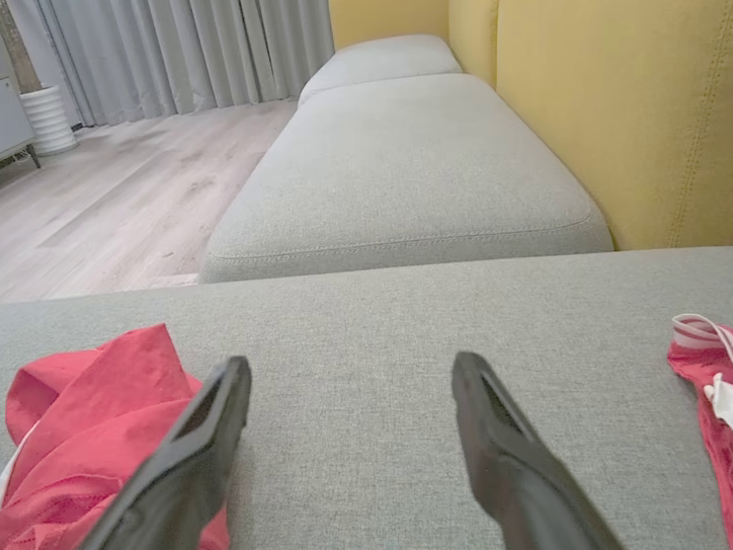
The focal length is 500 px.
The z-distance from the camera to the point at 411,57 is 1.99 m.
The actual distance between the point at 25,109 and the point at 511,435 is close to 3.61 m.
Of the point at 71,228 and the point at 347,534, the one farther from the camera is the point at 71,228.
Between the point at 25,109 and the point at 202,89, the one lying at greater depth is the point at 202,89.
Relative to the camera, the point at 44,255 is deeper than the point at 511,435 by 1.60 m.
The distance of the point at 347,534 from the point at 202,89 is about 3.91 m.
